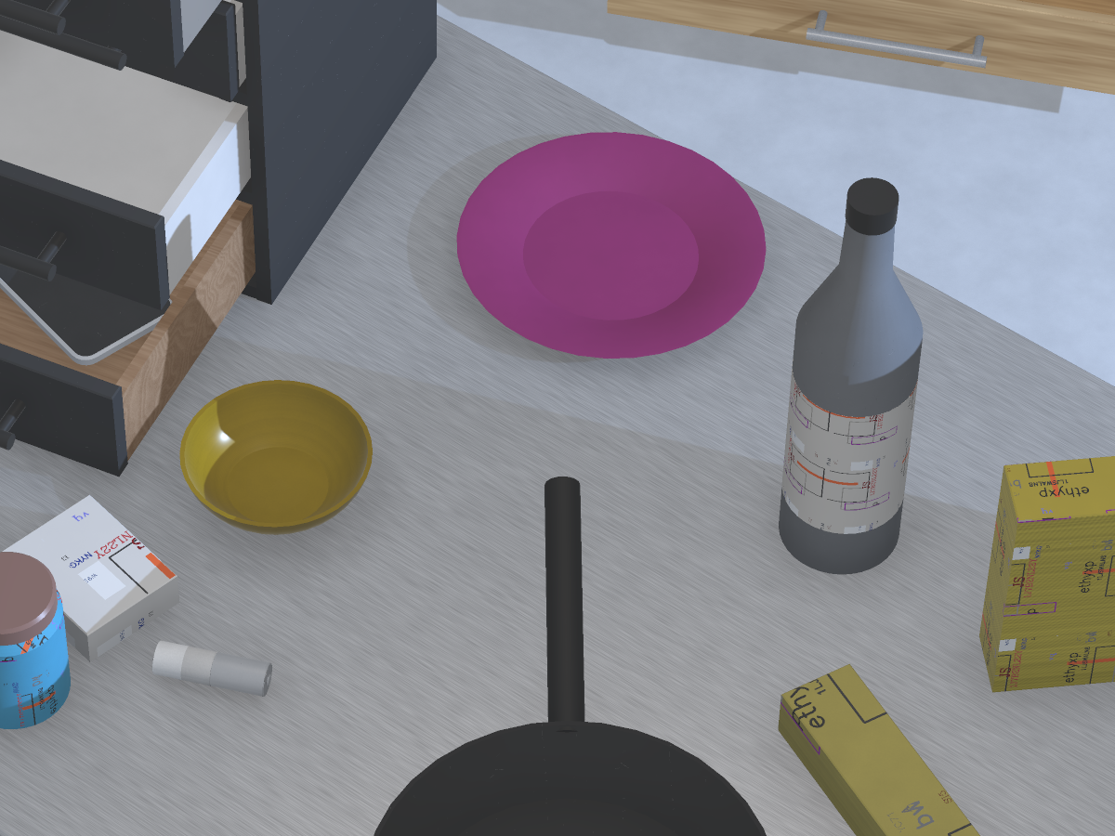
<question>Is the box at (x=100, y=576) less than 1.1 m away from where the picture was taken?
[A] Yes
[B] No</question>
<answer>B</answer>
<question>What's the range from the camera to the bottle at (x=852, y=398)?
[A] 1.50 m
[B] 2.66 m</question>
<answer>B</answer>
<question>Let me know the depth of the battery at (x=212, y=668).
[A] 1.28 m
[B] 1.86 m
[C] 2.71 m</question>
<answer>C</answer>
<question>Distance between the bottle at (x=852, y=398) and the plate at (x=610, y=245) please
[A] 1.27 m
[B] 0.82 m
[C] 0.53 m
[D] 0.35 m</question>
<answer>D</answer>
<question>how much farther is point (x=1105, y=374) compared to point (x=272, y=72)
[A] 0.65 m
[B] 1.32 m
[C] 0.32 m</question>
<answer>B</answer>
